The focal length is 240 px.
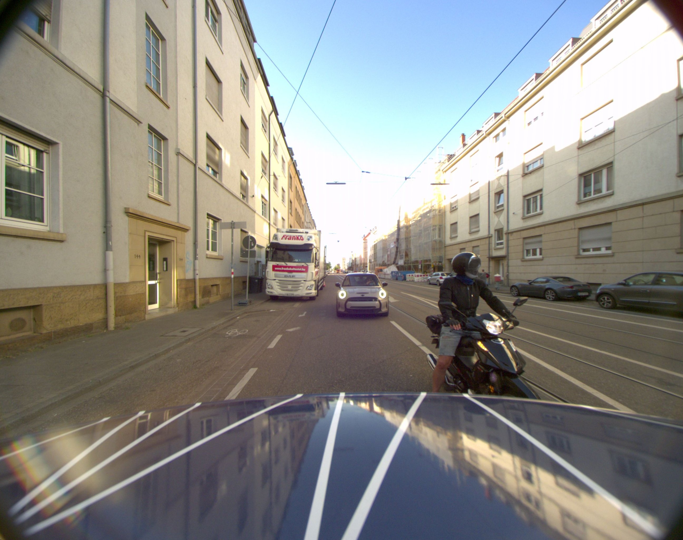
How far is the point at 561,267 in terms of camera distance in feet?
50.5

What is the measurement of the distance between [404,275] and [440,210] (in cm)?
1023

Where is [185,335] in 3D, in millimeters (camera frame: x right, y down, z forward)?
(-3889, 1544, 5935)

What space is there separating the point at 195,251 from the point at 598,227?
20459mm

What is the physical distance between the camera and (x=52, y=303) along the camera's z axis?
4.48 m

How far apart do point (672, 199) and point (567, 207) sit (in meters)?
4.82

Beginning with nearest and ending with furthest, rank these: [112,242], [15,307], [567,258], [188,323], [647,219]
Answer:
1. [15,307]
2. [112,242]
3. [188,323]
4. [647,219]
5. [567,258]

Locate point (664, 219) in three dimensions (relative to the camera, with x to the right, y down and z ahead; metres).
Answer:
(14.27, -2.37, 10.65)

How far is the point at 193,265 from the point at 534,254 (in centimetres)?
2176

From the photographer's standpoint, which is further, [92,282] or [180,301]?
[180,301]

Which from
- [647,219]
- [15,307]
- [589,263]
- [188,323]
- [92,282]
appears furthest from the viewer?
[589,263]

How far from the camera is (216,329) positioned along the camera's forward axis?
6.58 metres

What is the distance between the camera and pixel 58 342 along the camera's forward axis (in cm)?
458

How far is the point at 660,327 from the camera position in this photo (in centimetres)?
704

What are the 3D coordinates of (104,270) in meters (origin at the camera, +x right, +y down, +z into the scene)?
(-5.39, -0.04, 5.43)

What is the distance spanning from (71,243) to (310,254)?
312 inches

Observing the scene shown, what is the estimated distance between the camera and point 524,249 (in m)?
18.5

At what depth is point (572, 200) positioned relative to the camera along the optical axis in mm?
14712

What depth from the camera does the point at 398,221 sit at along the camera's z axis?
44844mm

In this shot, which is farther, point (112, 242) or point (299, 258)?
point (299, 258)

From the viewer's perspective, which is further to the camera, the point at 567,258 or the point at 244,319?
the point at 567,258

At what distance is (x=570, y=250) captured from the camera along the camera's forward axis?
14.9 m

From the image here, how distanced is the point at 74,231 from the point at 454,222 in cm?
3095
